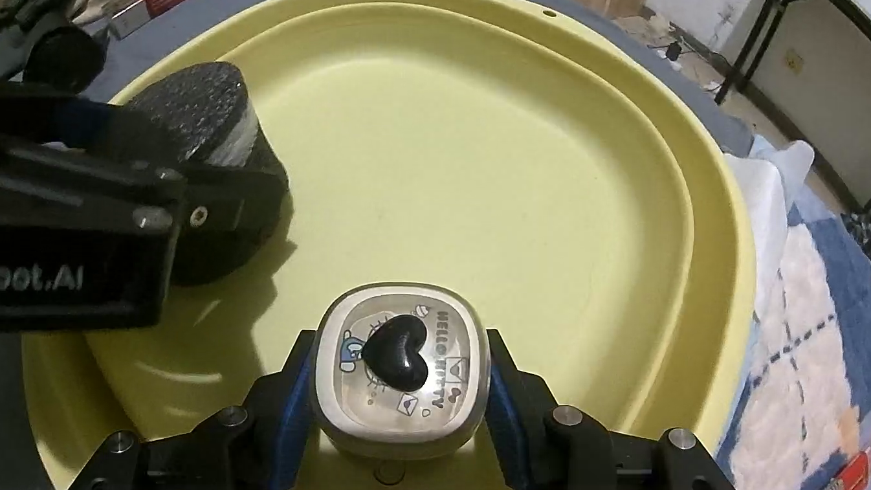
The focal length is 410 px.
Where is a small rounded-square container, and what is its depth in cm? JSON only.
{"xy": [401, 373], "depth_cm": 9.1}
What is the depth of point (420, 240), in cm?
15.4
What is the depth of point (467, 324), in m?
0.10
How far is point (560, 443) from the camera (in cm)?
6.9
